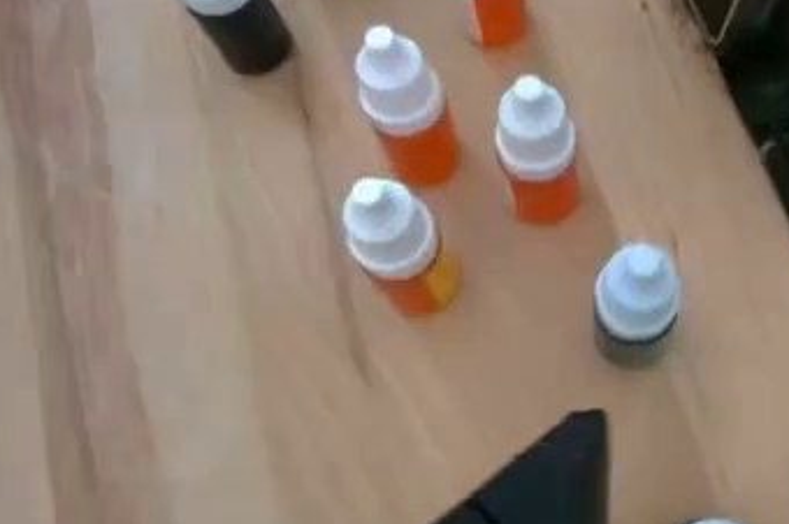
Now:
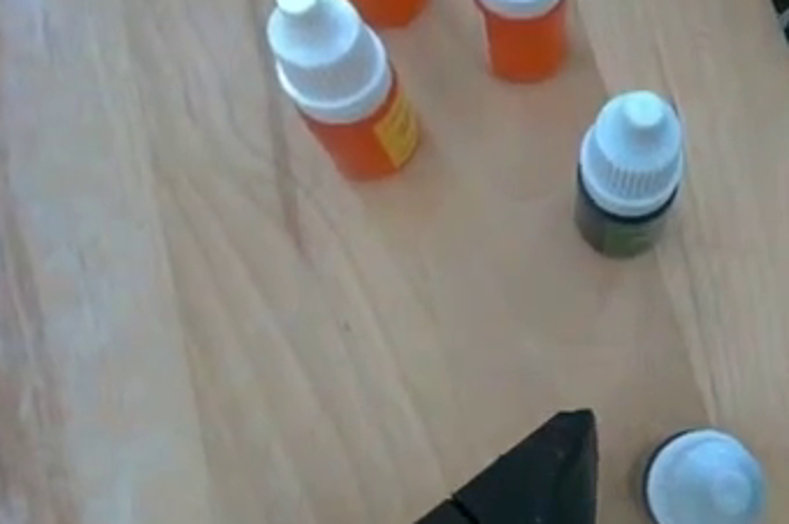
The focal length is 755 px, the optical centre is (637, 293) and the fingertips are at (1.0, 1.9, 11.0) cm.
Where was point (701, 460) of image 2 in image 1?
out of view
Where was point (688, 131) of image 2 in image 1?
[683, 262]
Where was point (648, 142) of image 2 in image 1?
[649, 287]
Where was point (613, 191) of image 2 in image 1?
[623, 324]
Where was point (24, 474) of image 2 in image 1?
out of view
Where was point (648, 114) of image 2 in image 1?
[647, 265]
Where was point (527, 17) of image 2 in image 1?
[545, 179]
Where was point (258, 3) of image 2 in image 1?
[322, 173]
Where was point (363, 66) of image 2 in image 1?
[416, 235]
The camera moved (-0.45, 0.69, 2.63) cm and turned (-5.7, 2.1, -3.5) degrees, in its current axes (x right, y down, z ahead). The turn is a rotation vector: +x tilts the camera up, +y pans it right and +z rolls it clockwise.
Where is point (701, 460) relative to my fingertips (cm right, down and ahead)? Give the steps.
Same point in image 1: out of view, so can't triangulate
Depth by eye ≈ 11.5 cm
Right of the camera = (x − centre x) × depth ÷ focal length = (701 − 637) × 11.5 ÷ 755 = 1.0 cm
Down from the camera = (y − centre y) × depth ÷ focal length = (460 − 293) × 11.5 ÷ 755 = 2.5 cm
From the fingertips = (right, down, depth) − fingertips = (1.0, 2.5, 11.5) − (1.0, 1.9, 11.0) = (0.0, 0.6, 0.5) cm
Between the fingers? yes
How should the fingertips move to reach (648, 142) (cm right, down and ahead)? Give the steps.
Same point in image 1: (649, 287)
Lens distortion: small
Corrected for the turn = (649, 287) rotated by (5.7, -2.1, 3.5) degrees = (624, 212)
Shift in y = 212 − 142 = 70 px
Pixels from centre = 212 − 293 = -81 px
Depth = (focal length × move down − pixels from centre × move ahead) ÷ shift = (755 × 0.69 − (-81) × 2.63) ÷ 70 = (520.95 − (-213.03)) ÷ 70 = 733.98 ÷ 70 = 10.5 cm
Right of the camera = (x − centre x) × depth ÷ focal length = (648 − 637) × 10.5 ÷ 755 = 0.2 cm
Down from the camera = (y − centre y) × depth ÷ focal length = (142 − 293) × 10.5 ÷ 755 = -2.1 cm
From the fingertips = (right, down, depth) − fingertips = (0.2, -2.1, 10.5) − (1.0, 1.9, 11.0) = (-0.8, -4.0, -0.5) cm
Between the fingers? no
